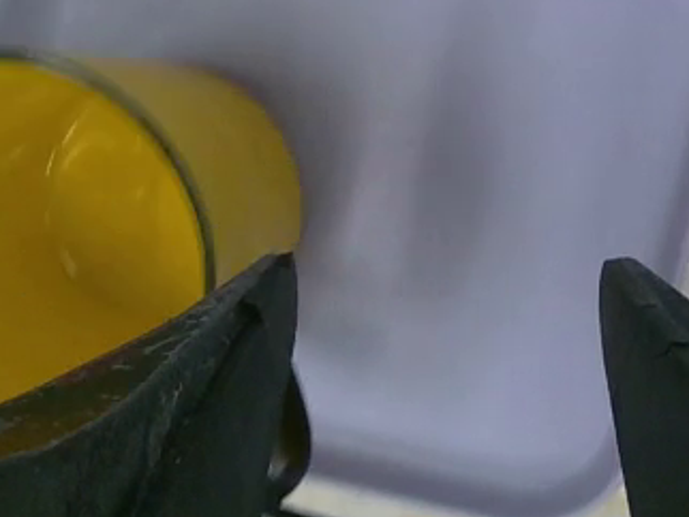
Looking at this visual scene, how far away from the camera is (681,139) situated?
0.228m

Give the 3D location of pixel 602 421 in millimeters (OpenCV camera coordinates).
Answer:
(78, 50, 251)

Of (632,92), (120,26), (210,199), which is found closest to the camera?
(210,199)

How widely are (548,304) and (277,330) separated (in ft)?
0.426

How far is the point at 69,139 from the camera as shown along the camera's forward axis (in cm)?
25.7

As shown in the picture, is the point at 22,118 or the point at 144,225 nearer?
the point at 22,118

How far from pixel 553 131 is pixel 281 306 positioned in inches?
4.92

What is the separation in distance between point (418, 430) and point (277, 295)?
0.457 feet

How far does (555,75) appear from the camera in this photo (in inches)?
9.12

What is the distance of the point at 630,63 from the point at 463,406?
0.376ft

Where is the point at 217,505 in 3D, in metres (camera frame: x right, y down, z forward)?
(-0.015, 0.029, 0.108)

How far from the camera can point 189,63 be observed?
25.3 cm

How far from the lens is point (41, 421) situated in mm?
85

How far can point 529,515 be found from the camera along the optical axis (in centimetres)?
26.3

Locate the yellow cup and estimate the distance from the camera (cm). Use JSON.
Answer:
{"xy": [3, 225], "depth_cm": 24.1}

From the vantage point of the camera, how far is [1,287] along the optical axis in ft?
0.763

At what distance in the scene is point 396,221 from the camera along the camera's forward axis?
0.823ft

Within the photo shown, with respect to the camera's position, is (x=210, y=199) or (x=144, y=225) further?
(x=144, y=225)
